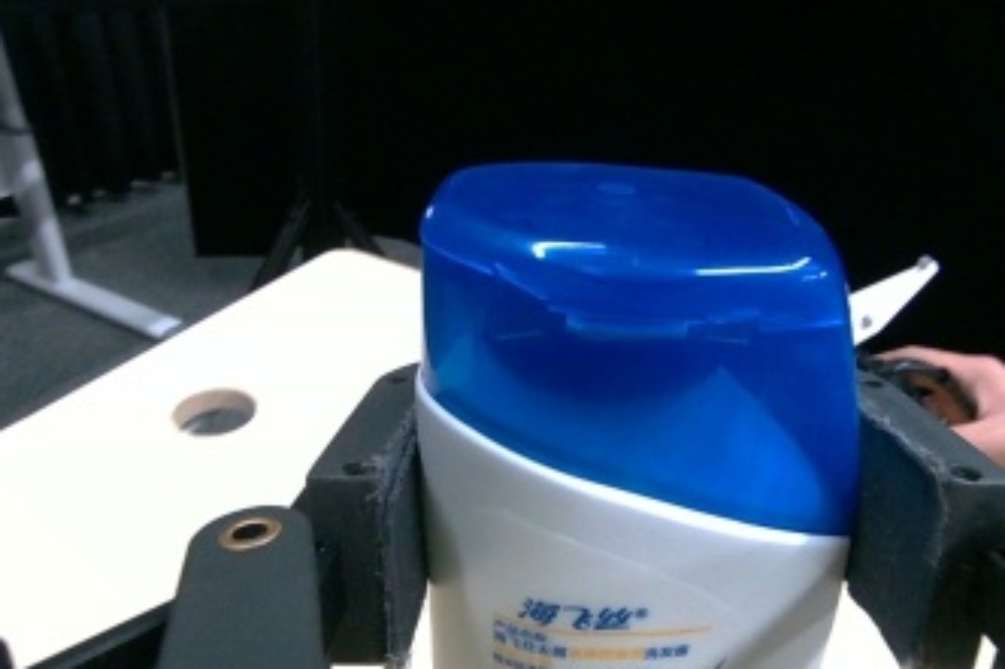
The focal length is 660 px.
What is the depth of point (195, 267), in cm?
174.3
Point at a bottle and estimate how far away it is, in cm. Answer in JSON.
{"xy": [637, 410], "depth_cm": 6.8}
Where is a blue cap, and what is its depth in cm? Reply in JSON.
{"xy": [637, 307], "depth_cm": 6.5}
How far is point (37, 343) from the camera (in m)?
1.416
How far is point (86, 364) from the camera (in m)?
1.394
